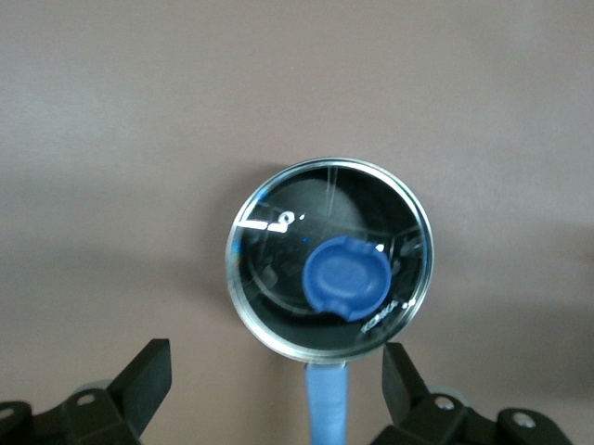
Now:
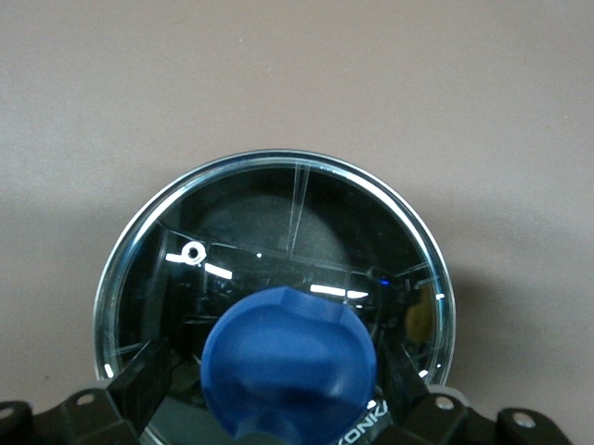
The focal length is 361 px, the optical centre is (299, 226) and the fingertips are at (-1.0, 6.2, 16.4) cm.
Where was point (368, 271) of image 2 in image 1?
[381, 231]
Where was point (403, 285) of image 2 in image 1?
[402, 240]
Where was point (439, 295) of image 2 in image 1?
[424, 244]
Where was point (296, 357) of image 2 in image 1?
[349, 272]
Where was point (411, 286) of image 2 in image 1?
[407, 241]
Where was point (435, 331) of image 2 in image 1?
[421, 266]
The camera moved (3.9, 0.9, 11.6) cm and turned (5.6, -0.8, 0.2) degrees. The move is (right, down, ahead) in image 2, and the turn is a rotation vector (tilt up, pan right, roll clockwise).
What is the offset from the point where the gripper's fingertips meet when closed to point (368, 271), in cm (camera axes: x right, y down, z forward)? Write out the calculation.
In image 1: (381, 231)
Lens distortion: small
Corrected for the turn = (381, 231) rotated by (-5.6, 0.8, -0.2) degrees = (387, 266)
Parallax in x = 387 - 368 = 19 px
Pixels from centre = 387 - 299 = 88 px
Depth = (focal length * move right - pixels from centre * move ahead) / parallax = (361 * 3.9 - 88 * 11.6) / 19 = (1407.9 - 1020.8) / 19 = 387.1 / 19 = 20.4 cm
Right of the camera = (x - centre x) * depth / focal length = (368 - 299) * 20.4 / 361 = 3.9 cm
Down from the camera = (y - centre y) * depth / focal length = (271 - 226) * 20.4 / 361 = 2.5 cm
Offset = (right, down, depth) - fingertips = (3.9, 2.5, 20.4) - (-1.0, 6.2, 16.4) = (4.9, -3.7, 4.0) cm
If I closed now, would that point be between the fingertips? no
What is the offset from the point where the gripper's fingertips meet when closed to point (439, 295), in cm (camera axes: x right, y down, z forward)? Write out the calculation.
In image 1: (424, 244)
Lens distortion: small, but the point shifts too little to triangulate reliably
Depth by eye ≈ 17.9 cm
Right of the camera = (x - centre x) * depth / focal length = (439 - 299) * 17.9 / 361 = 6.9 cm
Down from the camera = (y - centre y) * depth / focal length = (295 - 226) * 17.9 / 361 = 3.4 cm
Offset = (right, down, depth) - fingertips = (6.9, 3.4, 17.9) - (-1.0, 6.2, 16.4) = (7.9, -2.8, 1.5) cm
If I closed now, would that point be between the fingertips? no
